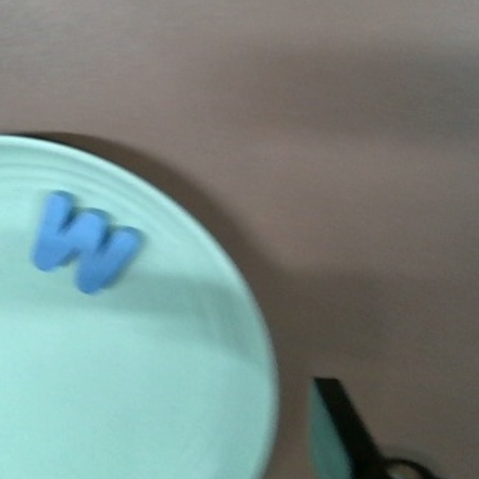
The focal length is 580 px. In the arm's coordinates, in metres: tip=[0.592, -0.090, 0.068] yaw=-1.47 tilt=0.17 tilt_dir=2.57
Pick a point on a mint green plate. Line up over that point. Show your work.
Mint green plate: pixel (129, 397)
Spot straight below the gripper: (174, 307)
Gap right in the picture ≈ -0.020 m
Gap up in the picture ≈ -0.042 m
Picture right, in the arm's axes = (cos(yaw), sin(yaw)) = (cos(-1.47), sin(-1.47)) = (0.101, -0.995)
Picture up, in the arm's axes = (-sin(yaw), cos(yaw)) = (0.995, 0.101)
Move = gap right × picture right + gap up × picture up = -0.020 × (0.101, -0.995) + (-0.042) × (0.995, 0.101) = (-0.044, 0.016) m
Target = tip + move = (0.592, -0.090) + (-0.044, 0.016) = (0.548, -0.074) m
Distance to move = √((-0.044)² + 0.016²) = 0.047 m
Already lined up (within 0.02 m)? 0.047 ≥ 0.02, so no
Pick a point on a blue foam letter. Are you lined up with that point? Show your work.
Blue foam letter: pixel (69, 235)
Spot straight below the gripper: (174, 307)
Gap right in the picture ≈ -0.039 m
Gap up in the picture ≈ 0.031 m
Picture right, in the arm's axes = (cos(yaw), sin(yaw)) = (cos(-1.47), sin(-1.47)) = (0.101, -0.995)
Picture up, in the arm's axes = (-sin(yaw), cos(yaw)) = (0.995, 0.101)
Move = gap right × picture right + gap up × picture up = -0.039 × (0.101, -0.995) + 0.031 × (0.995, 0.101) = (0.027, 0.042) m
Target = tip + move = (0.592, -0.090) + (0.027, 0.042) = (0.619, -0.048) m
Distance to move = √(0.027² + 0.042²) = 0.050 m
Lined up (within 0.02 m)? 0.050 ≥ 0.02, so no
